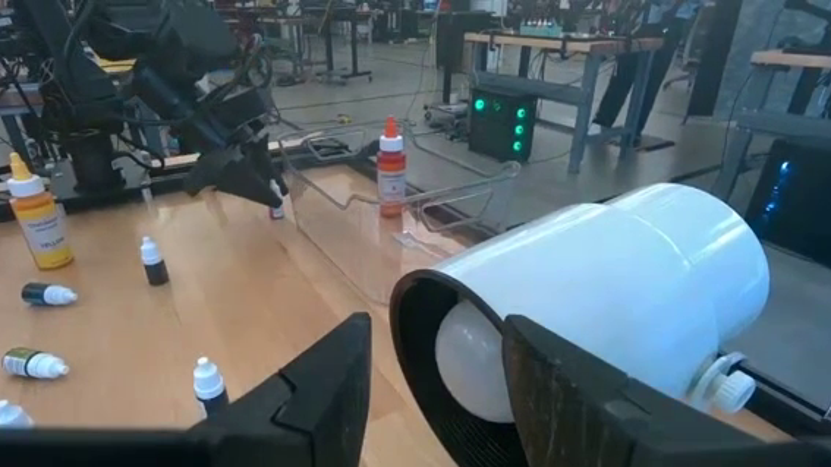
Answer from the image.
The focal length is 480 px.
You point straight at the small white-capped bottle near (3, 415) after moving 222 mm to the left and 112 mm down.
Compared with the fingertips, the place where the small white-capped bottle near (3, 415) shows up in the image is lower.
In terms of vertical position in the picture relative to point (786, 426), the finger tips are further up.
